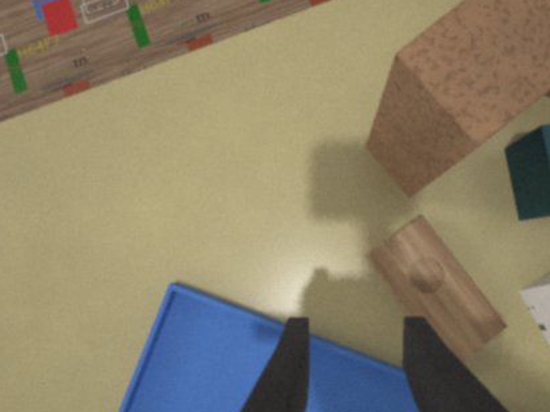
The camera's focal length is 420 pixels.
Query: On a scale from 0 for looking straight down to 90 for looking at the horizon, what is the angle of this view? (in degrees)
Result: 10°
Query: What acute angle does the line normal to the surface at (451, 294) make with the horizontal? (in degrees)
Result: 90°
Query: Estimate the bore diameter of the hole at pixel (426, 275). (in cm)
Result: 2.0 centimeters
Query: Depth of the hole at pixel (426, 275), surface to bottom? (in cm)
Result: 0.4 centimeters
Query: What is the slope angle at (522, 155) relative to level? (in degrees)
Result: 90°
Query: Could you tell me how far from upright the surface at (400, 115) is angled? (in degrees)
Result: 0°
